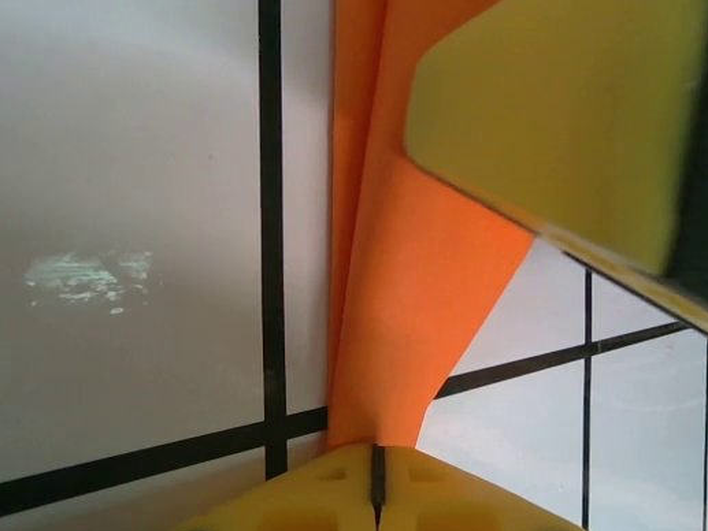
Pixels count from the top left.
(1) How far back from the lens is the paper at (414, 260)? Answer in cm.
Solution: 9.0 cm
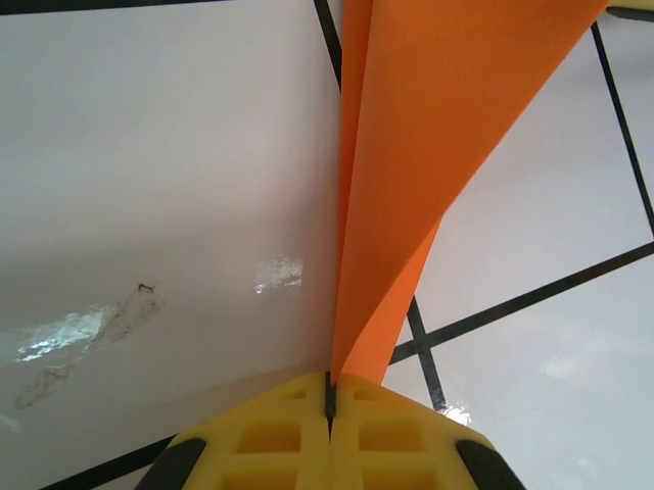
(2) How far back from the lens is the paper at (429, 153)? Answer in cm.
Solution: 9.0 cm
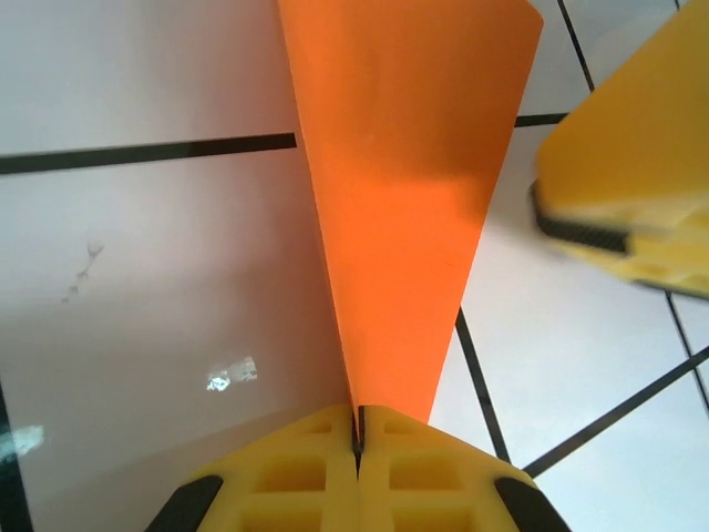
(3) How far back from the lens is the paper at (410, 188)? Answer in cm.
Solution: 11.9 cm
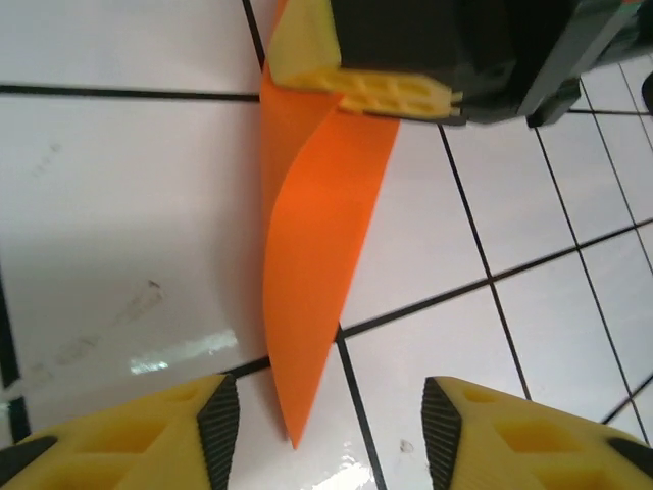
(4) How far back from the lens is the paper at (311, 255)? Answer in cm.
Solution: 15.2 cm
